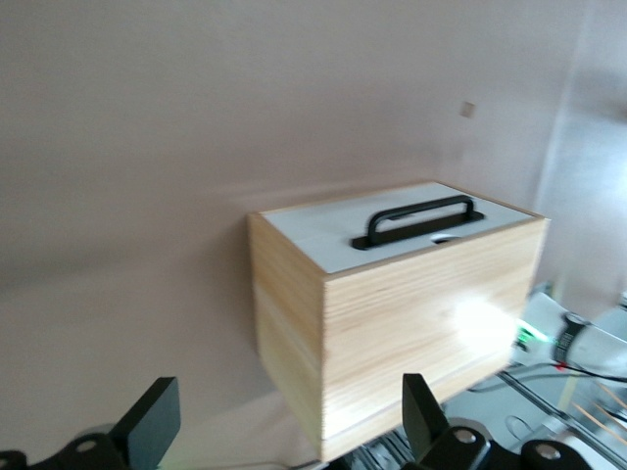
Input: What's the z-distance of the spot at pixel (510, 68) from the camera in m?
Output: The spot at pixel (510, 68) has a depth from the camera of 0.647 m.
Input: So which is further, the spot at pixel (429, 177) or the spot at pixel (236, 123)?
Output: Measured from the camera, the farther of the spot at pixel (429, 177) and the spot at pixel (236, 123) is the spot at pixel (429, 177).
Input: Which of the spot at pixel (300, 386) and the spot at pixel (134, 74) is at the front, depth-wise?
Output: The spot at pixel (300, 386) and the spot at pixel (134, 74) differ in depth, and the closer of them is the spot at pixel (134, 74).
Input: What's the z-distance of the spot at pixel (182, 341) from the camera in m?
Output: The spot at pixel (182, 341) has a depth from the camera of 0.532 m.
